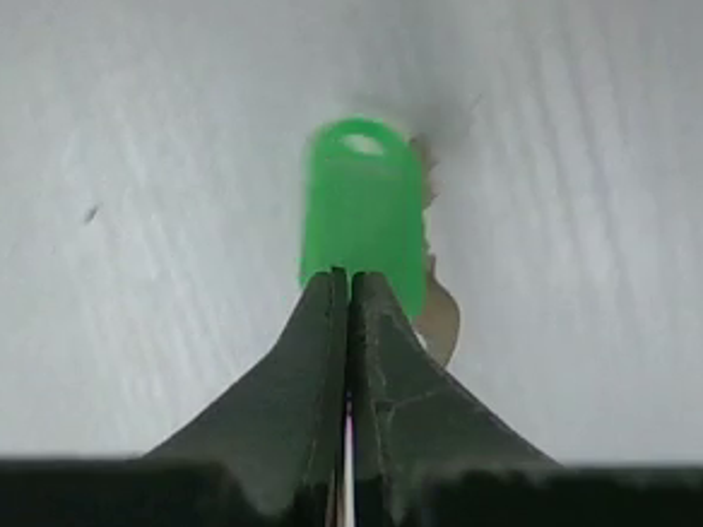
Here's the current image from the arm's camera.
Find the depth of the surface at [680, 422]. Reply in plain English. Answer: Maybe 8.3 inches.
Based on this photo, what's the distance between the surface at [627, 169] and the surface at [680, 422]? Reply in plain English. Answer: roughly 2.4 inches
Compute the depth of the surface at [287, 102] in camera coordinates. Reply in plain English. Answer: About 7.5 inches.
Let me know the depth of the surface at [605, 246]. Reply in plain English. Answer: I'd say 7.8 inches.
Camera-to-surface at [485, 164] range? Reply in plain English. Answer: It's 7.6 inches away.
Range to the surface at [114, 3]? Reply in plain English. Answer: I'd say 7.3 inches.
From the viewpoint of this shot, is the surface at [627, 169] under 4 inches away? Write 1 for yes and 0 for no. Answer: 0
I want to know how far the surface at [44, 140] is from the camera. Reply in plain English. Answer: Its depth is about 7.8 inches.
